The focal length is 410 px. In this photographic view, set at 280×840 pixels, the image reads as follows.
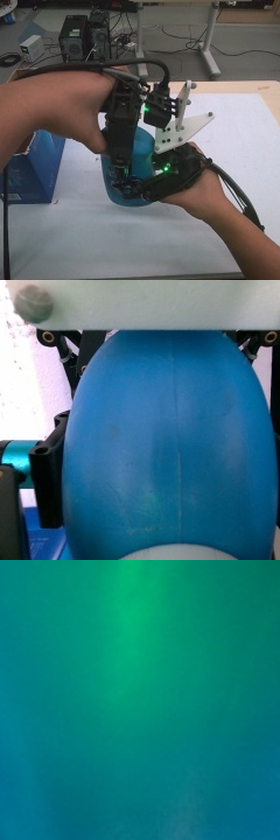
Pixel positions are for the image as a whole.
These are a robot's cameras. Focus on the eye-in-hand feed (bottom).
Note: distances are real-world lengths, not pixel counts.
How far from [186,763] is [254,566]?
0.023m

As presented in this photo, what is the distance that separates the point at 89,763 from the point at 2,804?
0.020 m

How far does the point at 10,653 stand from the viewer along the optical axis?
1.81 inches

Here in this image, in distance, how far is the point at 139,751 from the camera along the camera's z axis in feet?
0.161

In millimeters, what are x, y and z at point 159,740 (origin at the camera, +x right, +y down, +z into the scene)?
(2, 5, 48)

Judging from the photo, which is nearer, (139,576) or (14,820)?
(139,576)

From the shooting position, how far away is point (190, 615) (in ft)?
0.136

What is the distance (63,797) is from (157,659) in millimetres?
23

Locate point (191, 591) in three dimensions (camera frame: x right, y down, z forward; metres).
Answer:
(0.005, -0.010, 0.040)

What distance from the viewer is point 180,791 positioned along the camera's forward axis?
5.3 cm

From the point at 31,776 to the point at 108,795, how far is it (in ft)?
0.035

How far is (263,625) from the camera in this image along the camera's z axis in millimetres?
43

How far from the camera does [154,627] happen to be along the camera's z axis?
0.042 meters

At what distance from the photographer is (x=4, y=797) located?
0.060 m

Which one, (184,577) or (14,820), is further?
(14,820)

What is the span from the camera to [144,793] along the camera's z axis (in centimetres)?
5.2
